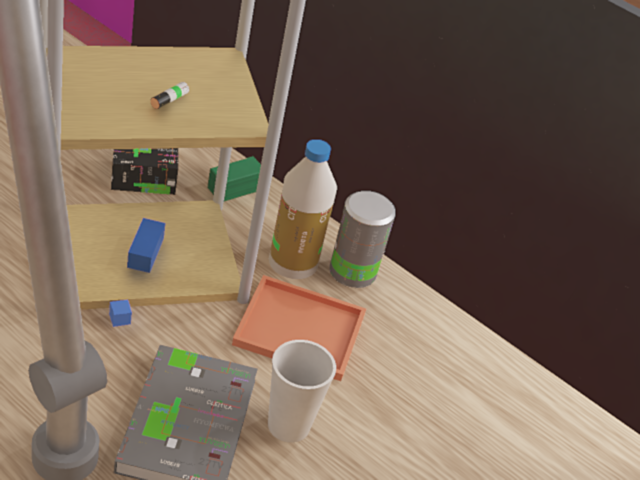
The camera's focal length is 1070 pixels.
Q1. Tell me if the block at (146,245) is wider than 0.021 m. (yes/no)
A1. Yes.

Q2. Work out how far the block at (146,245) is from the camera's viewpoint. Answer in a sentence.
A2. Its depth is about 1.37 m.

Q3. The bottle at (303,214) less wide than 0.028 m? (yes/no)
A3. No.

Q4. Determine whether the cup at (294,399) is narrower than 0.1 m. (yes/no)
A4. Yes.

Q5. please estimate depth for the book at (186,418)
Answer in a sentence.
A5. Its depth is about 1.20 m.

